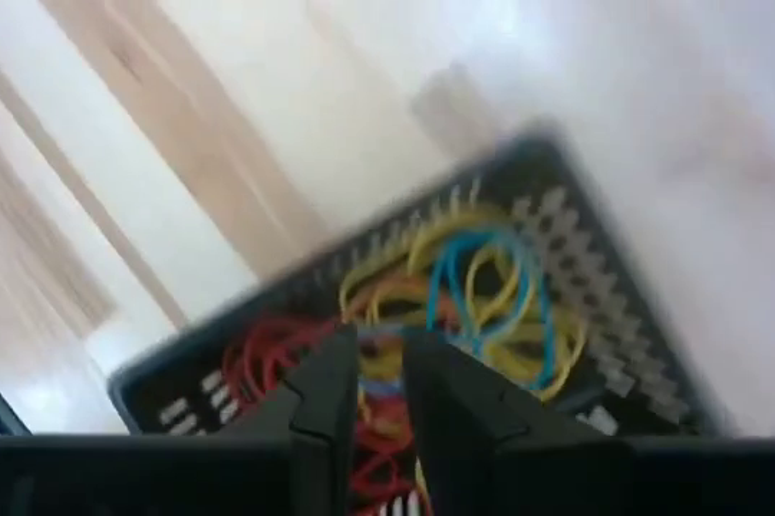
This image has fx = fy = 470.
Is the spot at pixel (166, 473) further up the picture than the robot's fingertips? No.
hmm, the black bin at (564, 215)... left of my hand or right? Pretty sure it's right.
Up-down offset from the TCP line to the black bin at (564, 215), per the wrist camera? Shift 2.2 cm up to line up.
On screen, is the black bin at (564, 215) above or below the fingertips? In the photo, the black bin at (564, 215) is above the fingertips.
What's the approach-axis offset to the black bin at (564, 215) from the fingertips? Close to 3.2 cm.
